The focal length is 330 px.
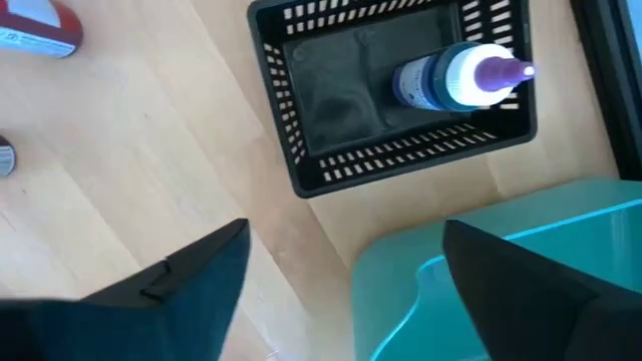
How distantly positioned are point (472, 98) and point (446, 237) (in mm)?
81

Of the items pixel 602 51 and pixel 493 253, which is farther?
pixel 602 51

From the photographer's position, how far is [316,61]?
230mm

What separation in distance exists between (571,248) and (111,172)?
0.381 metres

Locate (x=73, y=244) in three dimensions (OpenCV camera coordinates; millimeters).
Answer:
(-188, 50, 248)

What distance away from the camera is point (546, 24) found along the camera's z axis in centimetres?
23.8

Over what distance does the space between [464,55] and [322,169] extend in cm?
10.9

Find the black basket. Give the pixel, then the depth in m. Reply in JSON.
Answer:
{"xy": [391, 95], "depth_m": 0.241}

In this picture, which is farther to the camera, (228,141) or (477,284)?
(228,141)

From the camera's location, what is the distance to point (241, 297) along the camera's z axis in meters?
0.271

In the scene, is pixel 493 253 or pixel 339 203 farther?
pixel 339 203

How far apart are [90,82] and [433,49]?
0.241 metres

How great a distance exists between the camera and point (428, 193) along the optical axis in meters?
0.263

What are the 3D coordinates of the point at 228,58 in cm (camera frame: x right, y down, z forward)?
(-6.4, -8.4, 22.6)

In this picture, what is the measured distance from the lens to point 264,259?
0.265 metres

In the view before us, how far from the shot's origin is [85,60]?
21.9 centimetres

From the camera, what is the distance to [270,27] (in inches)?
7.53

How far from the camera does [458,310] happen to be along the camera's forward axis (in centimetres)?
29.0
